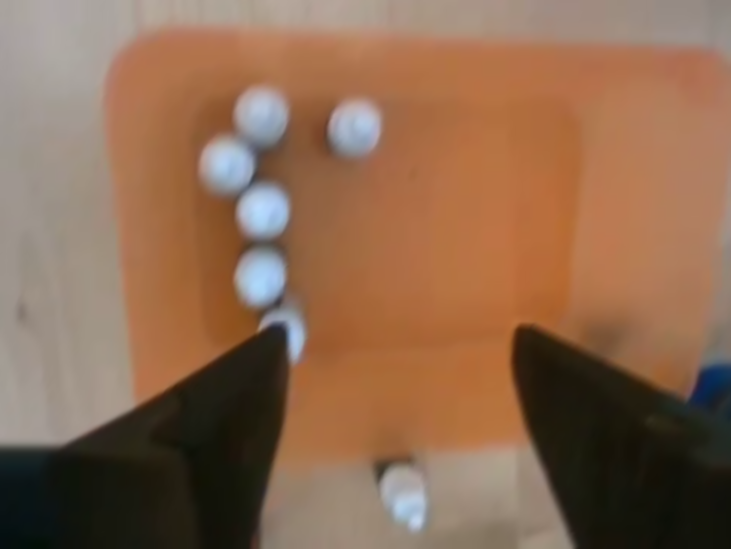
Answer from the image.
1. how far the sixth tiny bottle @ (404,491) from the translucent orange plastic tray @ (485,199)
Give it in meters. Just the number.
0.126
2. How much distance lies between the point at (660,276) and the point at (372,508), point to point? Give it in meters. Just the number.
0.180
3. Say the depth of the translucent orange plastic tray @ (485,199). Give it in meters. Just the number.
0.214
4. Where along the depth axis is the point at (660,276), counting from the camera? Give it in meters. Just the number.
0.239
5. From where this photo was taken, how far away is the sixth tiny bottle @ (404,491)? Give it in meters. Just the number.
0.197
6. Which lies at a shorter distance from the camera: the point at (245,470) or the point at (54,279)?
point at (245,470)
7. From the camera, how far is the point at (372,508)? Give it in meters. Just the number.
0.240
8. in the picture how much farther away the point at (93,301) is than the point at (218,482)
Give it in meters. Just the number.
0.126
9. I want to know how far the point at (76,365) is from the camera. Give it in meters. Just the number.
0.199
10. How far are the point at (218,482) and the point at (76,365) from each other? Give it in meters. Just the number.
0.163
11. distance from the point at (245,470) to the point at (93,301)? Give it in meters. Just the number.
0.146
